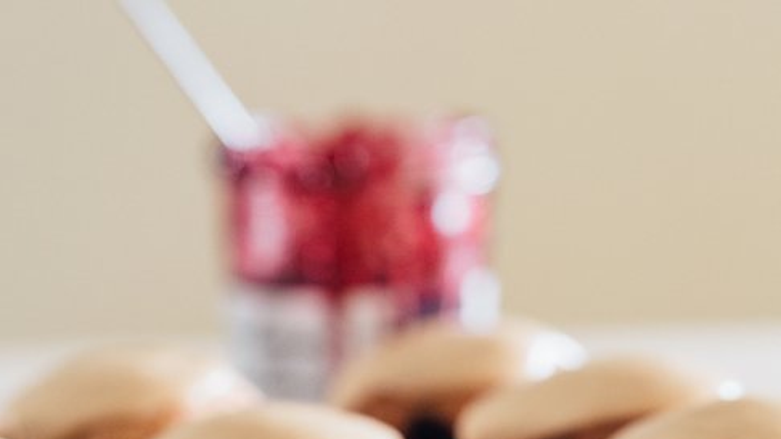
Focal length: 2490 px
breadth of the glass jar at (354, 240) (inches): 3.2
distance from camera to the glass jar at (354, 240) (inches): 32.2
